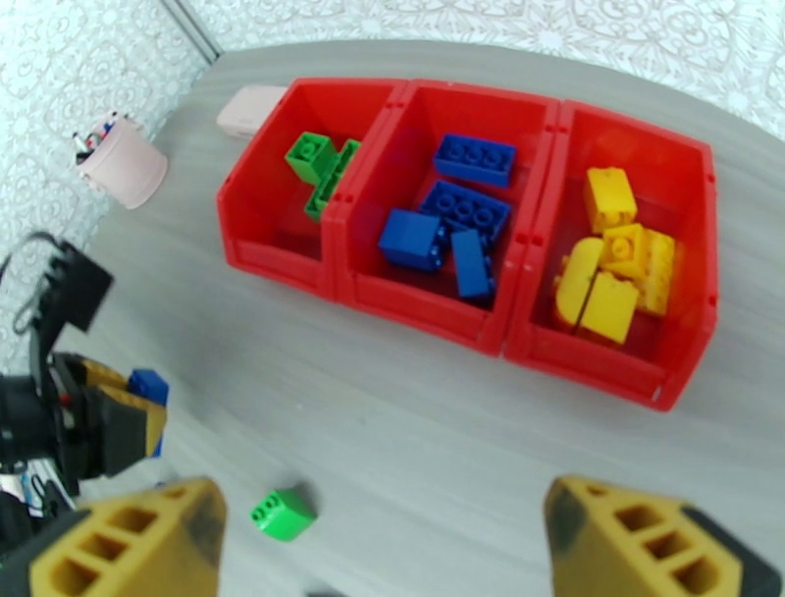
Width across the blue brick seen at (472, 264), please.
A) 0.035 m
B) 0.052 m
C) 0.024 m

C

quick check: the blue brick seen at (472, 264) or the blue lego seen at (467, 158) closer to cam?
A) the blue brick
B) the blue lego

A

